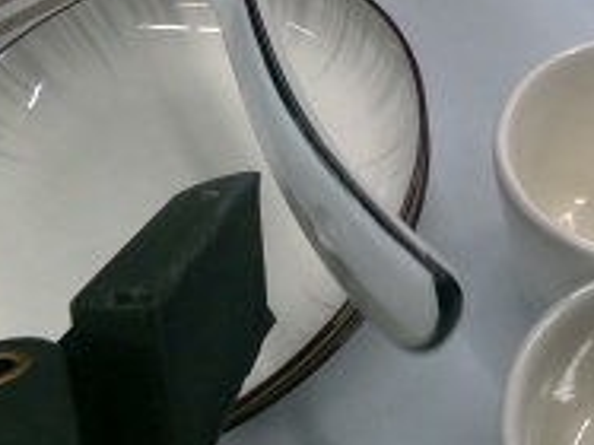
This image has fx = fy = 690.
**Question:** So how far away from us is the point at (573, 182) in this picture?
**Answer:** Depth: 0.193 meters.

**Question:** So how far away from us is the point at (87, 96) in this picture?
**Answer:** Depth: 0.284 meters.

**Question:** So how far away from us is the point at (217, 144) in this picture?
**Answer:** Depth: 0.258 meters.

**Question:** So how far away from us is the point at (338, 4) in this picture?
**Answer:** Depth: 0.241 meters.

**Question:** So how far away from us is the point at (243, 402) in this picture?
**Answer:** Depth: 0.173 meters.

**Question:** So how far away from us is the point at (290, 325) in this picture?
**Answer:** Depth: 0.201 meters.

